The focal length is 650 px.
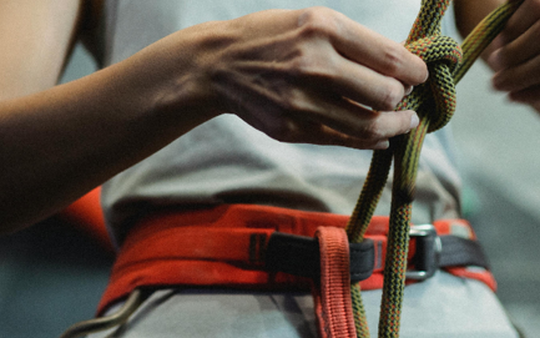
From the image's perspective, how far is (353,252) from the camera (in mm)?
411

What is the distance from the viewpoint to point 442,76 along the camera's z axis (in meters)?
0.36

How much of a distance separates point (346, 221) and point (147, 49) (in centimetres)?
18

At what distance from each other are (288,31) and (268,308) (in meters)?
0.19

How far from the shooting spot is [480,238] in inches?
42.1

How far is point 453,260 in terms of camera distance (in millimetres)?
463

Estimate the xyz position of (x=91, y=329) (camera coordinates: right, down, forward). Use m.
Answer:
(-0.12, 0.11, 0.45)

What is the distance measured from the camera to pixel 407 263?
1.42 feet

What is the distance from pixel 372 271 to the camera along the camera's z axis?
1.39 ft

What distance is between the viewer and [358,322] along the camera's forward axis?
406 millimetres

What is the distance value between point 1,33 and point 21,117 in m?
0.12

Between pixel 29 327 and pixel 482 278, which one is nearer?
pixel 482 278

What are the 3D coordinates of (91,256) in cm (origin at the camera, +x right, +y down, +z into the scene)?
(-28, 14, 109)

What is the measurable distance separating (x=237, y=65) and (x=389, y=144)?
0.36 ft

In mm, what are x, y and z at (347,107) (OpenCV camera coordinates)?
(38, -30, 319)

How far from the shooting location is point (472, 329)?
452 mm

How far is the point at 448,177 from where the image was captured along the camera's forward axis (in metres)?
0.52

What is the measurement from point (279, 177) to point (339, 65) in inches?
6.6

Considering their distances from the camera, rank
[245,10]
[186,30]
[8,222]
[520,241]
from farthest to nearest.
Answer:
[520,241]
[245,10]
[8,222]
[186,30]

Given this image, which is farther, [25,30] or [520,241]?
[520,241]

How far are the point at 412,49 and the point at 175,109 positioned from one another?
13 cm

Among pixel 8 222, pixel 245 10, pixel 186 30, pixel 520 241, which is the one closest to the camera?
pixel 186 30

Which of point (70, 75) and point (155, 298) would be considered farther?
point (70, 75)
